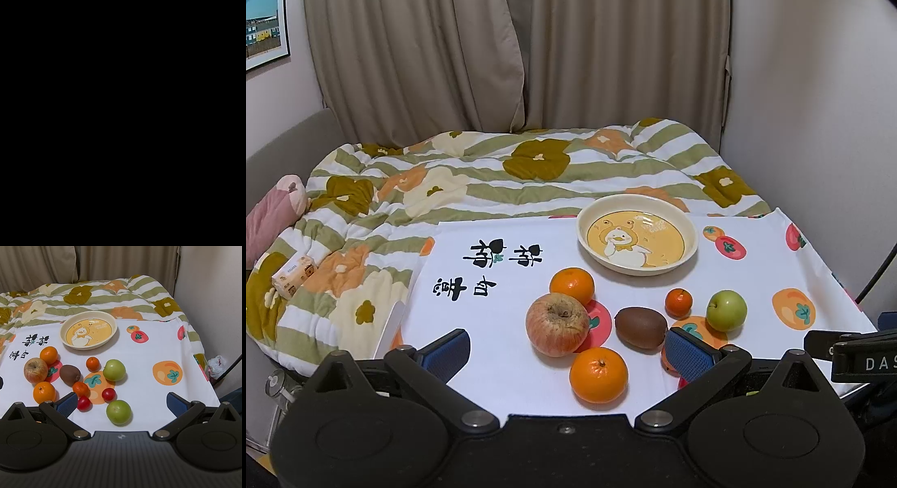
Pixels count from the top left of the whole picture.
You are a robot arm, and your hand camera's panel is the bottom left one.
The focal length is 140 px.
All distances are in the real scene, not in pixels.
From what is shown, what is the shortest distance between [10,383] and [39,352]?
5.95 inches

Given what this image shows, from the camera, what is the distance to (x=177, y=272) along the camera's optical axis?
3.706 ft

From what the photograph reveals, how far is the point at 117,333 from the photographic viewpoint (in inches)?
18.53

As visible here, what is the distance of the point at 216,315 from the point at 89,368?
884 millimetres

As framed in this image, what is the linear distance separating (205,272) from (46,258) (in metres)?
1.501

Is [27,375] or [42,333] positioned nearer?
[27,375]

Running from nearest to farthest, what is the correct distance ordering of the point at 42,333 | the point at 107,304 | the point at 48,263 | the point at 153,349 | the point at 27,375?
the point at 27,375 < the point at 153,349 < the point at 42,333 < the point at 107,304 < the point at 48,263

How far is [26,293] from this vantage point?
3.969ft

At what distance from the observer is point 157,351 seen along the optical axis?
1.390 ft

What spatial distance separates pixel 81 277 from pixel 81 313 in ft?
3.270

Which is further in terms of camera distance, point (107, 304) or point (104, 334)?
point (107, 304)

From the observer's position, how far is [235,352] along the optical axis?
0.592 meters

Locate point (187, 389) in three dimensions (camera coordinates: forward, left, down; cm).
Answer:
(32.9, -17.3, 5.9)

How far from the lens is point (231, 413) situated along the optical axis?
6.3 centimetres

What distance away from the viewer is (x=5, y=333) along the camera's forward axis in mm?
789

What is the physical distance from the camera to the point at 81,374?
1.218ft

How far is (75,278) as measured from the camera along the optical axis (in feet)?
3.675

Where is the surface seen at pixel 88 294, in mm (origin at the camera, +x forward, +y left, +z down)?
(942, 248, -556)

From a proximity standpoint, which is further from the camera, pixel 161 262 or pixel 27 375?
pixel 161 262

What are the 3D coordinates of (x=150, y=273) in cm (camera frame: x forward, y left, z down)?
(122.2, -32.2, -100.6)

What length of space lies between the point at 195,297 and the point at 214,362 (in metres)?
0.593

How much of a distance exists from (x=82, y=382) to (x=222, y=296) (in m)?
0.929

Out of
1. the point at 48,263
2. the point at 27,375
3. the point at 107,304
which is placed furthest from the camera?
the point at 48,263
